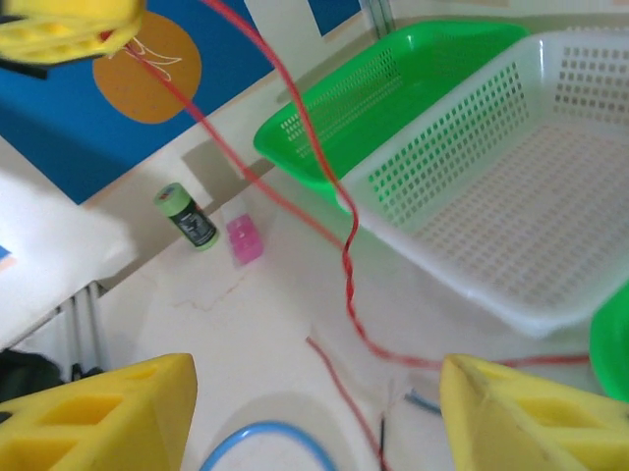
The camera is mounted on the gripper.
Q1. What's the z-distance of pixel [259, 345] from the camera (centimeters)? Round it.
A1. ~45cm

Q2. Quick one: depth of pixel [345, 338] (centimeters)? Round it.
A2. ~41cm

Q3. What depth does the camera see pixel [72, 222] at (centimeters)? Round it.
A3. ~63cm

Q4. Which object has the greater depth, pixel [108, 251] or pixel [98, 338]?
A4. Pixel [108, 251]

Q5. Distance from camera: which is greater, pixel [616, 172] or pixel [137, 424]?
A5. Pixel [616, 172]

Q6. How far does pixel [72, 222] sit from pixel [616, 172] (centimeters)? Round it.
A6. ~76cm

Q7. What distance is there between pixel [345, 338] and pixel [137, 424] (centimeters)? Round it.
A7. ~36cm

